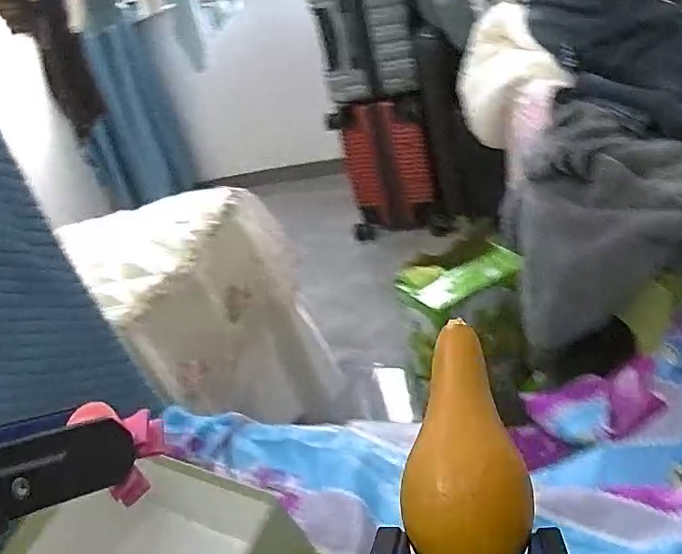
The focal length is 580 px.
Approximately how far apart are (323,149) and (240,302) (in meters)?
1.709

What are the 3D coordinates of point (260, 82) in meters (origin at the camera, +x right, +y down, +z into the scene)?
(-0.369, -0.838, 2.356)

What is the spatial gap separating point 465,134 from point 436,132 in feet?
0.291

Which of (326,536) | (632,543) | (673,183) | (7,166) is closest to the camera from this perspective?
(632,543)

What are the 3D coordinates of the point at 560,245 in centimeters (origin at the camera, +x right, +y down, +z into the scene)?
(26.4, -4.5, 66.6)

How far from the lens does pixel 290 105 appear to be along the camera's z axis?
238.4 cm

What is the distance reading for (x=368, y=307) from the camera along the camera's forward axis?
1520 millimetres

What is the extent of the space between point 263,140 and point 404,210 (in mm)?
1032

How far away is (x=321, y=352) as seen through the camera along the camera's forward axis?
3.317 ft

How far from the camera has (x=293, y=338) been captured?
971 millimetres

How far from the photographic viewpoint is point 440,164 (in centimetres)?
154.8

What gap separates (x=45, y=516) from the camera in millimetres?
441

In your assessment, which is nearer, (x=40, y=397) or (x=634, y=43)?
(x=40, y=397)

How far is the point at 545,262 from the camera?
0.700m

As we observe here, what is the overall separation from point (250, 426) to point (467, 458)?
1.703 feet

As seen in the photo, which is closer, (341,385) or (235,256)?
(235,256)

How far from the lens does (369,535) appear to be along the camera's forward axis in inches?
16.67

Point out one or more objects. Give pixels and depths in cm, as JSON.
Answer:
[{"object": "gourd", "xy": [464, 512], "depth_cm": 10.1}]
